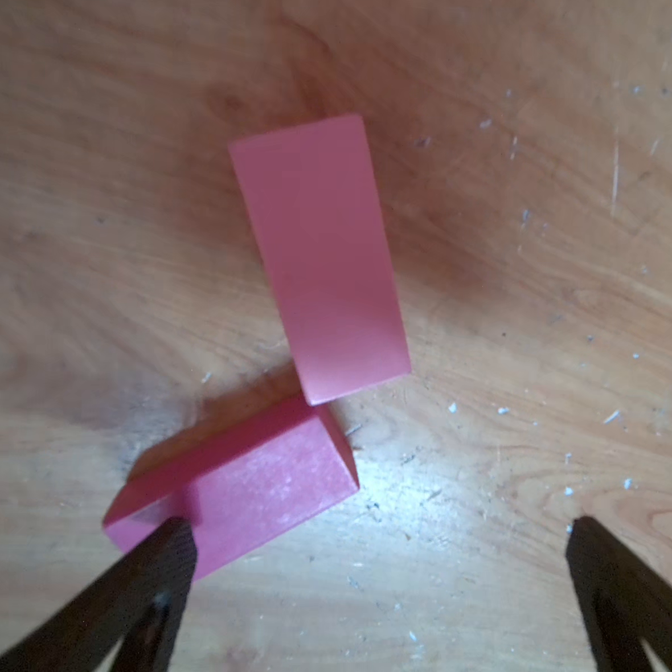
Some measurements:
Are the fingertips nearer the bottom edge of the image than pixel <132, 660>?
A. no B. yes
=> A
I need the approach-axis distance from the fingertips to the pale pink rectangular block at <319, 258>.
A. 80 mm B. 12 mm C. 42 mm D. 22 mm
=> D
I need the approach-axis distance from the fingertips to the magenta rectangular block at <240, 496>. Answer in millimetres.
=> 8 mm
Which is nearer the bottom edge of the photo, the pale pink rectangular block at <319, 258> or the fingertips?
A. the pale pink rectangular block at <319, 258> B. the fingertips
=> B
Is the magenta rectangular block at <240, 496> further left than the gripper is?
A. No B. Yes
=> B
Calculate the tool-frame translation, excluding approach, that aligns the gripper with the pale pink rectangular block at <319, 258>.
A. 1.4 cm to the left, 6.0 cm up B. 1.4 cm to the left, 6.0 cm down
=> A
